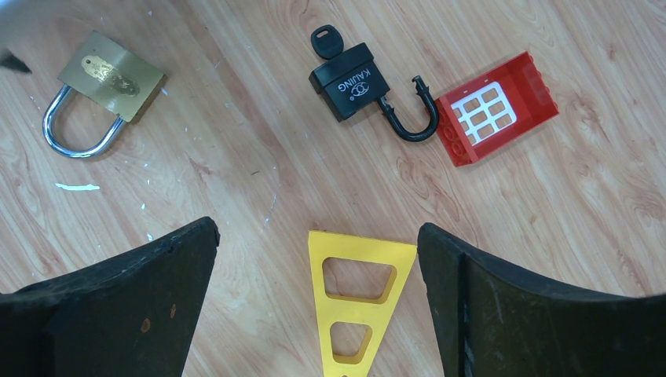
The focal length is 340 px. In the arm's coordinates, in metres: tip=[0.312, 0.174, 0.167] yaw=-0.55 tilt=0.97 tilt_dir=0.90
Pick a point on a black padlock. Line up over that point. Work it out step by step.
Black padlock: at (348, 80)
Where the gripper would land: (297, 221)
Gap right in the image ≈ 0.041 m
Gap up in the image ≈ 0.118 m
Image right, in the arm's axes = (cos(yaw), sin(yaw)) = (cos(-0.55), sin(-0.55)) = (0.853, -0.523)
Image up, in the arm's axes = (-sin(yaw), cos(yaw)) = (0.523, 0.853)
Move = gap right · image right + gap up · image up = 0.041 · (0.853, -0.523) + 0.118 · (0.523, 0.853) = (0.097, 0.079) m
Goal = tip + move = (0.312, 0.174) + (0.097, 0.079) = (0.409, 0.253) m
Distance to move = √(0.097² + 0.079²) = 0.125 m
Lined up before moving (within 0.02 m)? 0.125 ≥ 0.02, so no
